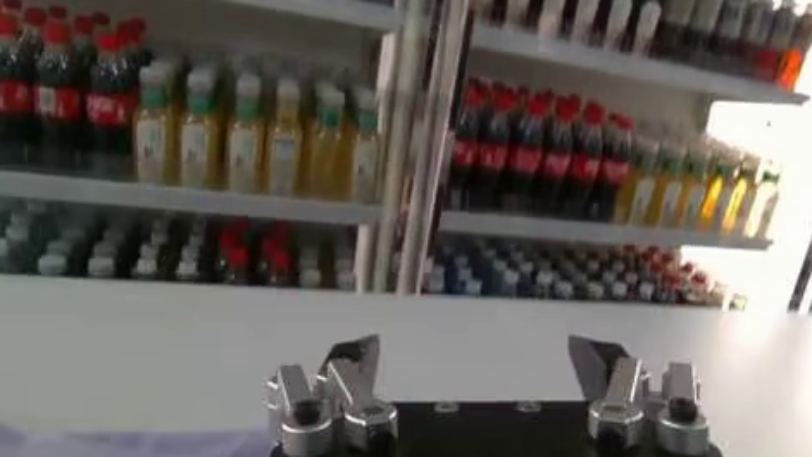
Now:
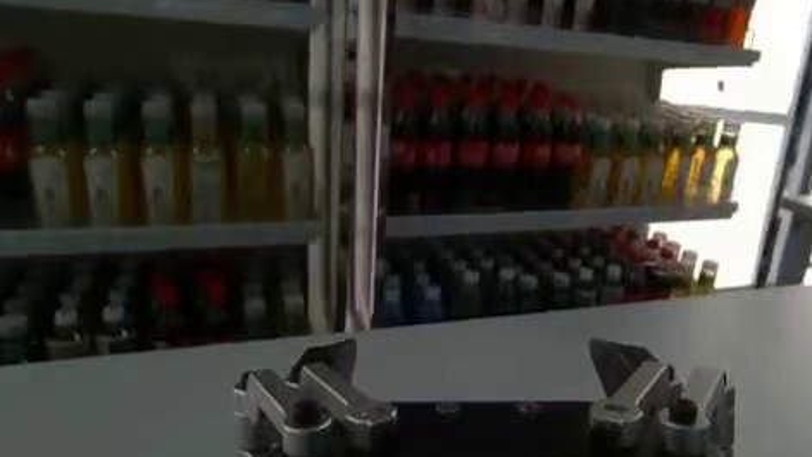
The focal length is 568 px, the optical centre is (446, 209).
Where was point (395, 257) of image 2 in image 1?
[440, 250]
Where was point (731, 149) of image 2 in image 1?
[773, 185]
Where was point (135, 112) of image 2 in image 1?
[227, 88]
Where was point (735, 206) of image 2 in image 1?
[771, 240]
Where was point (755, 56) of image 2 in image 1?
[804, 99]
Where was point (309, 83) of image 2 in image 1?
[378, 79]
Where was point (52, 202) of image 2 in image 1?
[148, 160]
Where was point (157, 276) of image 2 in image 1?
[226, 240]
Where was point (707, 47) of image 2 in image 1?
[758, 85]
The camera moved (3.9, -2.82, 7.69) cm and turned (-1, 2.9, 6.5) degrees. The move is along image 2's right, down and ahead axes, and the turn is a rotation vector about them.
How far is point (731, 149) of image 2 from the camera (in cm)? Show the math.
Same point in image 1: (773, 185)
Lens distortion: small
Corrected for the turn = (773, 185) rotated by (1, -2.9, -6.5) degrees = (731, 142)
Parallax in y = 142 - 149 = -7 px, too small to triangulate
Depth by eye ~ 132.1 cm
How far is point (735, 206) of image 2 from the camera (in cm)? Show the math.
Same point in image 1: (771, 240)
Lens distortion: small
Corrected for the turn = (771, 240) rotated by (1, -2.9, -6.5) degrees = (735, 195)
Parallax in y = 195 - 206 = -11 px
Pixels from centre = 195 - 209 = -14 px
Depth = (focal length * move down - pixels from centre * move ahead) / parallax = (568 * (-2.82) - (-14) * 7.69) / (-11) = (-1601.76 - (-107.66)) / (-11) = -1494.1 / (-11) = 135.8 cm
